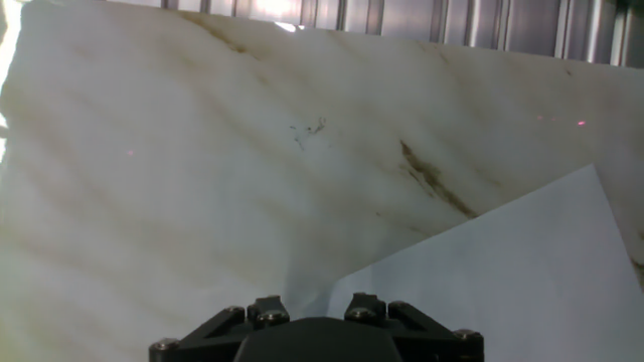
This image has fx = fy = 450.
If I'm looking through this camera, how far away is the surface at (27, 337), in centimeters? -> approx. 26 cm
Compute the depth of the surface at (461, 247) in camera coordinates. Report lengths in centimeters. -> approx. 28 cm
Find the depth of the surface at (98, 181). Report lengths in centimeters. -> approx. 26 cm
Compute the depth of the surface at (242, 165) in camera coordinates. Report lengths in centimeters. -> approx. 27 cm
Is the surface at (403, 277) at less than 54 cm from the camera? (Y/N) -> Y
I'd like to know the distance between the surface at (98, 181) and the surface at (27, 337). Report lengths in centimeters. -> approx. 10 cm
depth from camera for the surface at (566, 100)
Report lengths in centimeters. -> approx. 29 cm
